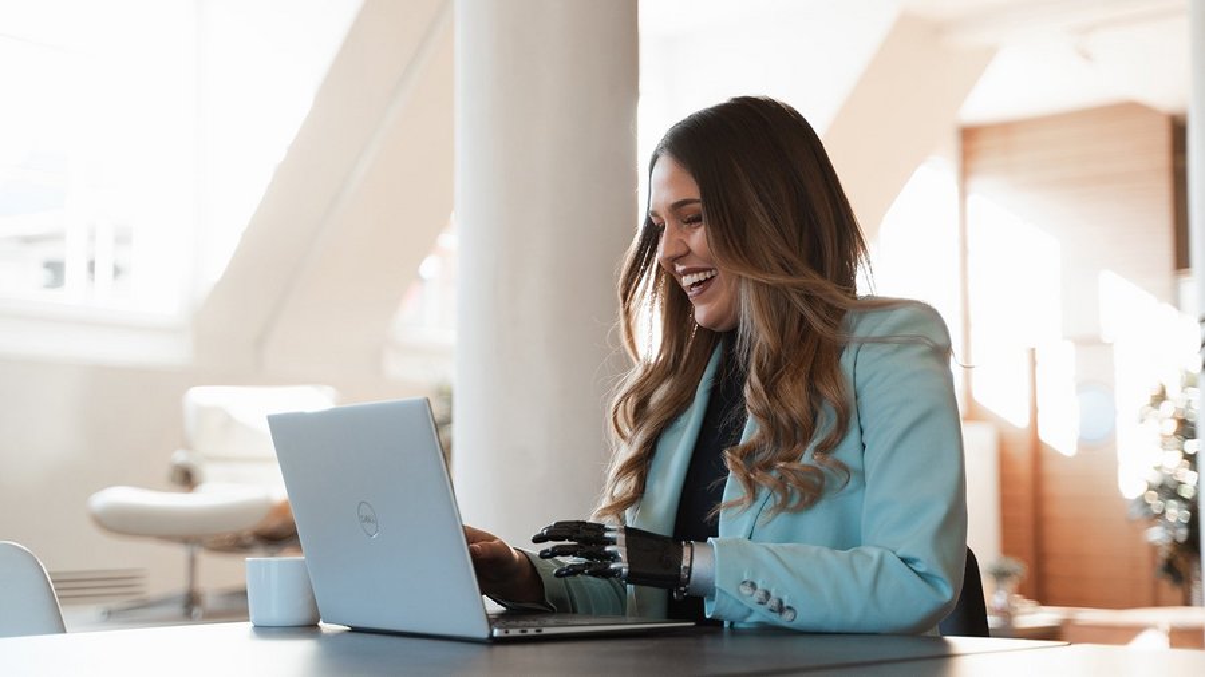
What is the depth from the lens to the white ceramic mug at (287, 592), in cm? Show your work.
Opposite edges: (246, 592), (314, 592)
Physical span across the line of sight ~ 6.9 cm
Apparent span = 314 - 246 = 68 px
Focal length ~ 2490 px
Depth = focal length * physical span / apparent span = 2490 * 6.9 / 68 = 252.7 cm
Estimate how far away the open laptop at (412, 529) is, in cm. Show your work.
Opposite edges: (268, 418), (688, 625)
Physical span across the line of sight ~ 43.9 cm
Apparent span = sqrt((688 - 268)**2 + (625 - 418)**2) = 468 px
Depth = focal length * physical span / apparent span = 2490 * 43.9 / 468 = 233.6 cm
